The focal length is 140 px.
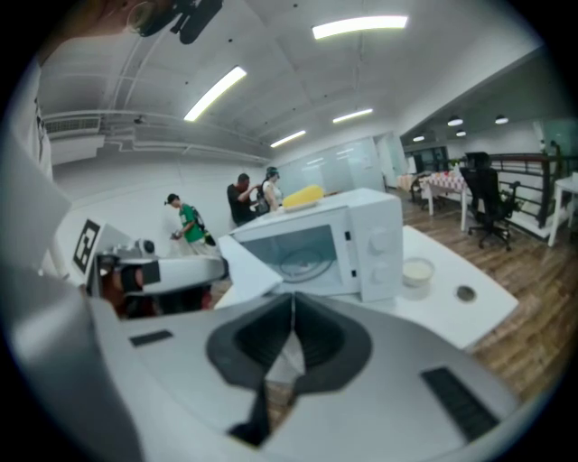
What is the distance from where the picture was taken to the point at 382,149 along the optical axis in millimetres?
4150

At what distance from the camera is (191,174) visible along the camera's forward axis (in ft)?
9.02

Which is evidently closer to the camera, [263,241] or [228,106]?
[263,241]

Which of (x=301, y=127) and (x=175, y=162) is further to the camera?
(x=301, y=127)

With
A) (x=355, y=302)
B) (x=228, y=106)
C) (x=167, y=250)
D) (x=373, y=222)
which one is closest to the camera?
(x=373, y=222)

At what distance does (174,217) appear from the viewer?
7.621 feet

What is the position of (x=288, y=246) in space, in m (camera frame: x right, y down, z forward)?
(-0.022, 0.093, 0.633)

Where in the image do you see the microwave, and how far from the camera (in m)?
(361, 239), 0.247 m

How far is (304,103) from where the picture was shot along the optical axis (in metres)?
3.39

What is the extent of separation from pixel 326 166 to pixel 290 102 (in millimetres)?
2571

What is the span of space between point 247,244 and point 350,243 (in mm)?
328

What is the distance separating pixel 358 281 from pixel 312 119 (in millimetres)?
5747

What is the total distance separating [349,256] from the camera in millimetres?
299

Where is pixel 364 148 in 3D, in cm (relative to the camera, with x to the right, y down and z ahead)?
(259.3, -287.8, 422.6)

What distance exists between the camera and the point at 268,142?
4.91 m

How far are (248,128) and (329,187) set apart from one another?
3.66 m

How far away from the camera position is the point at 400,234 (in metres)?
0.22

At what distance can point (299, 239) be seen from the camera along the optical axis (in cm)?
60.7
